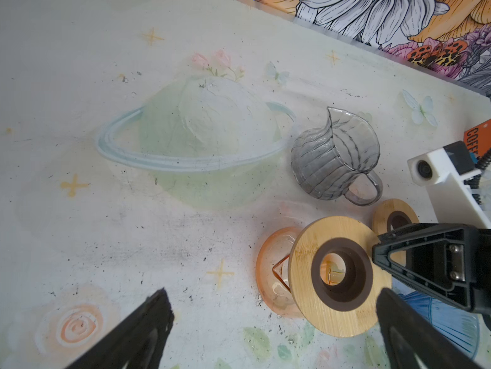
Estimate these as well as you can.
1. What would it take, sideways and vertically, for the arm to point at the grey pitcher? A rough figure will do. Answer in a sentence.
Translate 8 cm to the right and 0 cm up.
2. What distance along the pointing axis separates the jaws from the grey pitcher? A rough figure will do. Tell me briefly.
Approximately 18 cm.
